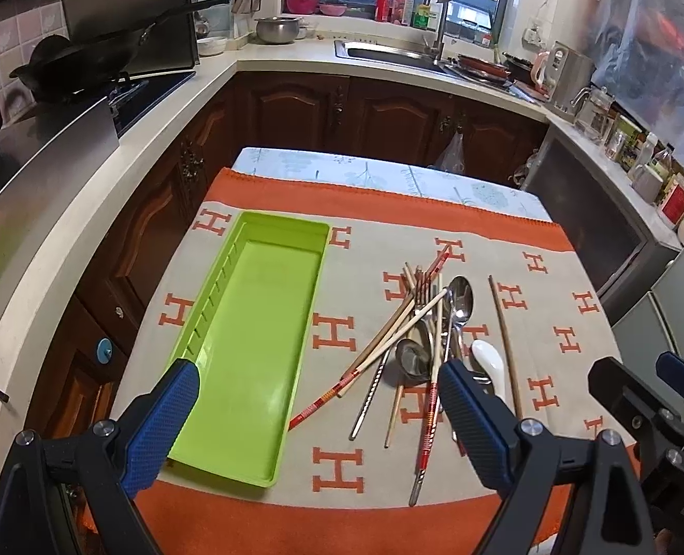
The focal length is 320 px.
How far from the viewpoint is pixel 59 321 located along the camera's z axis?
250mm

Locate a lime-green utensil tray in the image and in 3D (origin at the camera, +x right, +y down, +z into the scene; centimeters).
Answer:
(250,336), at (-9.7, 6.4, 32.7)

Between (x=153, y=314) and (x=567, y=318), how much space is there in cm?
57.9

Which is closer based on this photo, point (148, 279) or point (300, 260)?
point (300, 260)

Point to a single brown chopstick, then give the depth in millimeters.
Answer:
[506, 336], 371 millimeters

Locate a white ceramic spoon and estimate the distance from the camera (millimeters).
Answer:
(490, 362), 324 millimeters

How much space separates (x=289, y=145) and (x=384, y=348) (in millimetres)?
875

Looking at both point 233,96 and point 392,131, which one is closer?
point 233,96

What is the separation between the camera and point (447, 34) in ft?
3.707

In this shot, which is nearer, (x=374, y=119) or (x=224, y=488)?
(x=224, y=488)

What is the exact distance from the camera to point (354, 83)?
838mm

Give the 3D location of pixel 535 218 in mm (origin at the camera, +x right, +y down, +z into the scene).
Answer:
(413, -121, 577)

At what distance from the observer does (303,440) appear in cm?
26.7

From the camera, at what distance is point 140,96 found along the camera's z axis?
0.522 meters

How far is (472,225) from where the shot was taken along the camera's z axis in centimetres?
50.7

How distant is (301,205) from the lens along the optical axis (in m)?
0.475

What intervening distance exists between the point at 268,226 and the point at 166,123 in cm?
28.2

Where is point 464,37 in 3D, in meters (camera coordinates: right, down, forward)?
(0.624, -1.156, 1.139)

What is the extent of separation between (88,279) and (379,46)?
1401 mm

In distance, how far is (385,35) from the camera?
112.3cm

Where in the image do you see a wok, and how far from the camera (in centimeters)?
(84, 62), 37.0 centimeters
